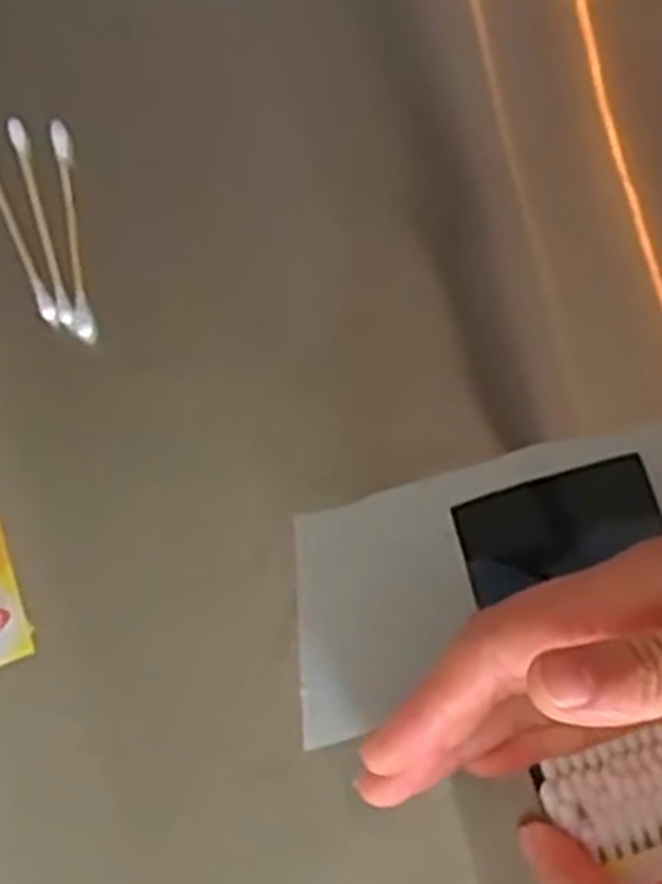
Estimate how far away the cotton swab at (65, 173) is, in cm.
33.6
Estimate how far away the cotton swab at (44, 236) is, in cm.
33.7
